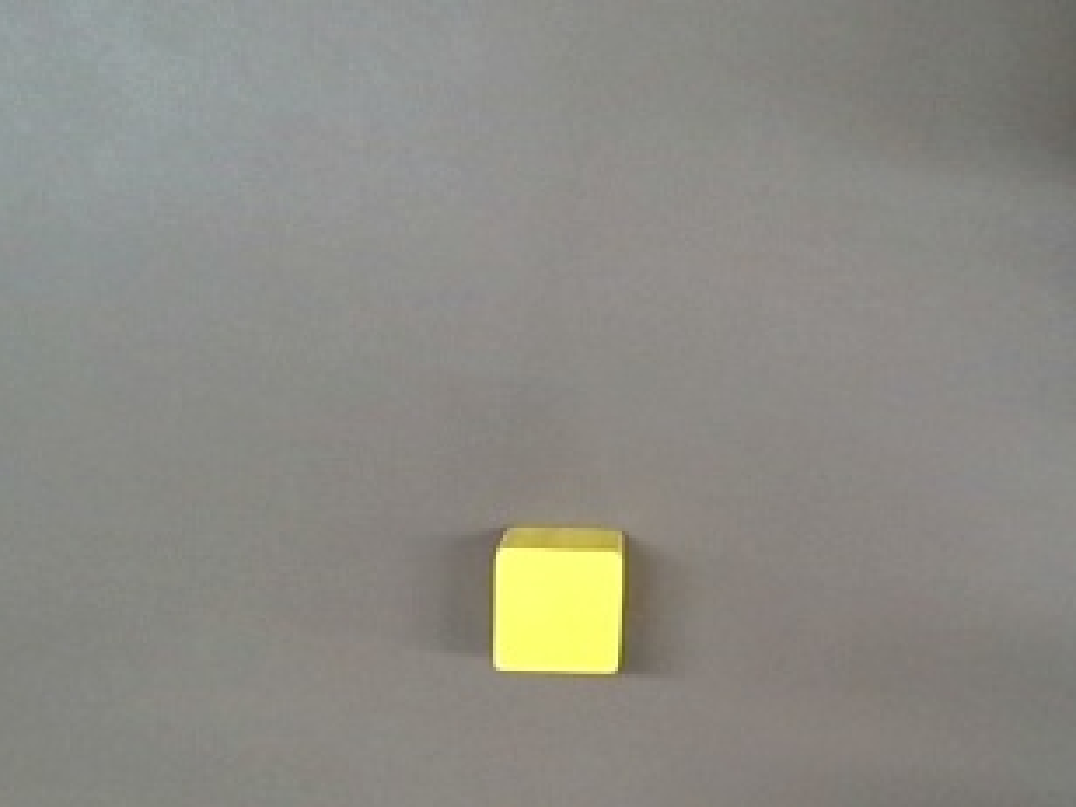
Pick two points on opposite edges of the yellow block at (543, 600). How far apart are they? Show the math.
True size ≈ 5.0 cm
Opposite edges: (494, 600), (623, 600)
Size in pixels = 623 − 494 = 129 px
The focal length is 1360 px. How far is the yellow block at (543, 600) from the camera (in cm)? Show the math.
Depth = focal length × true size ÷ size in pixels = 1360 × 5.0 ÷ 129 = 52.7 cm
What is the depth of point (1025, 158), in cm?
54.3
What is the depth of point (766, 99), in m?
0.54
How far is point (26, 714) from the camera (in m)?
0.58
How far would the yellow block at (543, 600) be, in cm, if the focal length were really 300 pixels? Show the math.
Depth = focal length × true size ÷ size in pixels = 300 × 5.0 ÷ 129 = 11.6 cm
